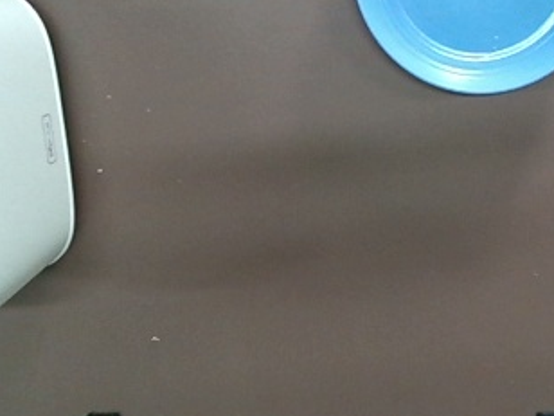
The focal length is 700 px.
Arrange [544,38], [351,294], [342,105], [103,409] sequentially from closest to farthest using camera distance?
[544,38]
[342,105]
[351,294]
[103,409]

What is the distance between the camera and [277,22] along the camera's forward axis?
548 mm

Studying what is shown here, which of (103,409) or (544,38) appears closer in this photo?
(544,38)

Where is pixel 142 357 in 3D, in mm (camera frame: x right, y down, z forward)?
(-117, 132, 655)

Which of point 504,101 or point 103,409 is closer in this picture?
point 504,101

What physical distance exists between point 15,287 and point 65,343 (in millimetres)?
143

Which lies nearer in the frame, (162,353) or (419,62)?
(419,62)

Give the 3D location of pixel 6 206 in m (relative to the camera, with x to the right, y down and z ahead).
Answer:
(-0.178, -0.002, 0.494)

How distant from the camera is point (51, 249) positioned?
1.875 ft

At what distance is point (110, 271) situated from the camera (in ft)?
2.07

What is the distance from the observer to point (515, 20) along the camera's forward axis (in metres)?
0.52

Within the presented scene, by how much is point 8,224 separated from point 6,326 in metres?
0.20

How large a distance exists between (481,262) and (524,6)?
219 millimetres

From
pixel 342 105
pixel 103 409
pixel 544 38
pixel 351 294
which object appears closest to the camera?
pixel 544 38

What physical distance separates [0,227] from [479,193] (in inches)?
14.23

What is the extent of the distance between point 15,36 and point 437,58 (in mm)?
310

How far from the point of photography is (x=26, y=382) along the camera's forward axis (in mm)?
675

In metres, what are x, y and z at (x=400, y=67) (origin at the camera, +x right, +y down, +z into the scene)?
(0.099, -0.113, 0.547)

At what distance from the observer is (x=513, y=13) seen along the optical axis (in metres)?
0.52

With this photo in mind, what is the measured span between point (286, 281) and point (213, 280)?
2.51 inches

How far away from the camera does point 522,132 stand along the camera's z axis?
55.3 centimetres

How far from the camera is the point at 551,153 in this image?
0.56 meters

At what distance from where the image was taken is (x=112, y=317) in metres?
0.65
